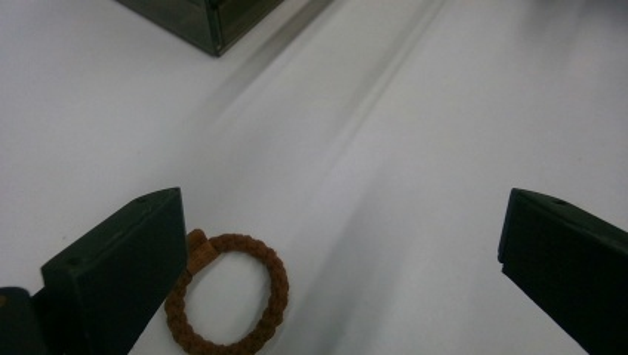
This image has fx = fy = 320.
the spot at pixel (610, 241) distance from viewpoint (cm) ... 6.2
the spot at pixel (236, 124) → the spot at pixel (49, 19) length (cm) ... 14.2
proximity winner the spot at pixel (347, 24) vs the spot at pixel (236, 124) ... spot at pixel (236, 124)
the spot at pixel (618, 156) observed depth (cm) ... 21.6
